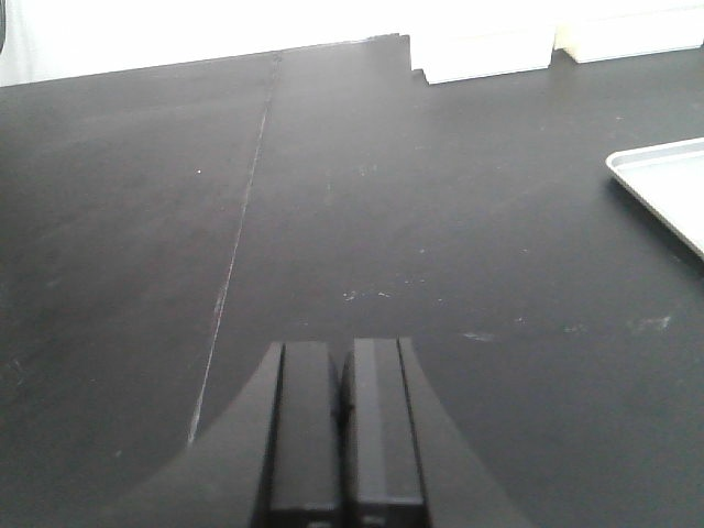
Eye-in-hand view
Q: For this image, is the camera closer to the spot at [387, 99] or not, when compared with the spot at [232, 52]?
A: Yes.
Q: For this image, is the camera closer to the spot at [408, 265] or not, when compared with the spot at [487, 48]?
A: Yes.
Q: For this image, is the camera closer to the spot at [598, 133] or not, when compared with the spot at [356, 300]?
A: No.
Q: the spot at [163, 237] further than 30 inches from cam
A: No.
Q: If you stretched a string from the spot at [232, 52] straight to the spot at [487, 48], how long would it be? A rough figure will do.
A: 15 inches.
